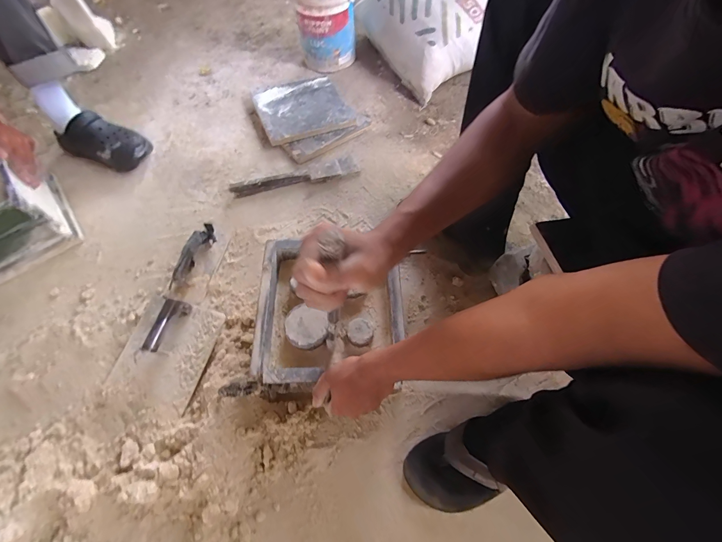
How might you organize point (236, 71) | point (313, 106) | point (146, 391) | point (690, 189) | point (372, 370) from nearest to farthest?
point (690, 189), point (372, 370), point (146, 391), point (313, 106), point (236, 71)

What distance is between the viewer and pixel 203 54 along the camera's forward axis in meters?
1.03

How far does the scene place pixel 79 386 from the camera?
1.837ft

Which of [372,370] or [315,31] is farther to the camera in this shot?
[315,31]

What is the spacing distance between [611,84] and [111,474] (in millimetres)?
785

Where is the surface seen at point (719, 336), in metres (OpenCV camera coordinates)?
(0.156, 0.029, 0.134)

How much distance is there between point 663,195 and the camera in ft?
0.78

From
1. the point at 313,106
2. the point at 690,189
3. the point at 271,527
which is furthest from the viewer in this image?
the point at 313,106

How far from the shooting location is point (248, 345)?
0.58 meters

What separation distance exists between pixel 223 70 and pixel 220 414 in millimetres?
1049

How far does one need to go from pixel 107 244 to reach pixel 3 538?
500mm

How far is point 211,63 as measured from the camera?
101.7 cm

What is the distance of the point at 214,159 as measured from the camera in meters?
0.80

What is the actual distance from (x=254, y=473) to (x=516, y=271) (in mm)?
565

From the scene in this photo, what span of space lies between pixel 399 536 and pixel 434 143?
864 millimetres

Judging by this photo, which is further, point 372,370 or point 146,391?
point 146,391

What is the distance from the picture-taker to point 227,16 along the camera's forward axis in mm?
1165

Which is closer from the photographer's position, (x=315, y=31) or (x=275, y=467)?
(x=275, y=467)

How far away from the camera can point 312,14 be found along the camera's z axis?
86.5 cm

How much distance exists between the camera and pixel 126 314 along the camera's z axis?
0.61 meters

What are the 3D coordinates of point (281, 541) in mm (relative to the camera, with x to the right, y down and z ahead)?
(-121, 409, 464)

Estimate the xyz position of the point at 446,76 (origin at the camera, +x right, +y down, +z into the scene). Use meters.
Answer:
(0.256, -0.584, 0.920)

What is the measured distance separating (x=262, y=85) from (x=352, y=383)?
956mm
